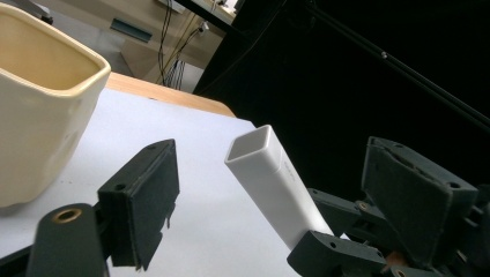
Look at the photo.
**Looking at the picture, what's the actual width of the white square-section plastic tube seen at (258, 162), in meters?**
0.023m

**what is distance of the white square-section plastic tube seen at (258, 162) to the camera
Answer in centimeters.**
10.3cm

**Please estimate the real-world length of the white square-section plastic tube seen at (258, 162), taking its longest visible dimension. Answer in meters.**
0.056m

